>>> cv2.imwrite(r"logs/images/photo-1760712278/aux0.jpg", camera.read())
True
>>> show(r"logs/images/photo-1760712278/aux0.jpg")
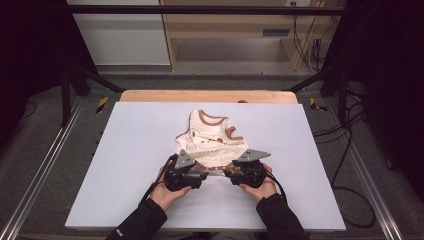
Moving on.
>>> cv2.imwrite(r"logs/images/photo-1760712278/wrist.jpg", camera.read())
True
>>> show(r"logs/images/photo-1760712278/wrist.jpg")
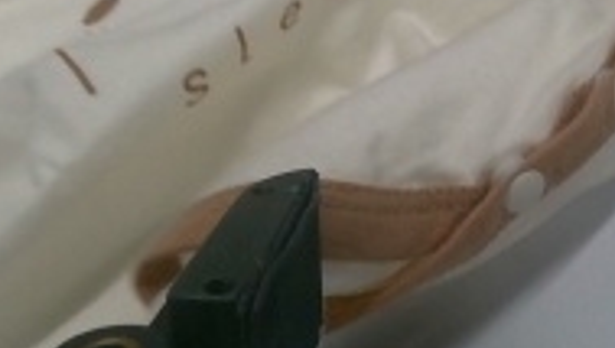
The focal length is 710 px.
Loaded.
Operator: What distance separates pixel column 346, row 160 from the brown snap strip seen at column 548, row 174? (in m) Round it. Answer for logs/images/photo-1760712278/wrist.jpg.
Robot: roughly 0.04m
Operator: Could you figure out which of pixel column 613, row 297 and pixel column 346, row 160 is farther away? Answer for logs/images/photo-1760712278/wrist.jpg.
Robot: Pixel column 613, row 297 is more distant.
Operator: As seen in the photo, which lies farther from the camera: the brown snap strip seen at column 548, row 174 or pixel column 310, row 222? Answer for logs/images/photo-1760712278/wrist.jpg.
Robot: The brown snap strip seen at column 548, row 174 lies farther out.
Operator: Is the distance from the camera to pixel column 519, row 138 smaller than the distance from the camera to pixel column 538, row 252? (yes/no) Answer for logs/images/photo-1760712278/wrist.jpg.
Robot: Yes.
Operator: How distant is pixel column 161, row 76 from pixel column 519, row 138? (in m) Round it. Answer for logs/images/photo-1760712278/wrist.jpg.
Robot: They're about 0.07m apart.
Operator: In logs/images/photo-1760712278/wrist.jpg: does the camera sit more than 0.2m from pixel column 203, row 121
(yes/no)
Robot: No.
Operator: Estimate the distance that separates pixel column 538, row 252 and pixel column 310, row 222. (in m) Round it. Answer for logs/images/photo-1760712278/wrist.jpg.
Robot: Close to 0.08m.
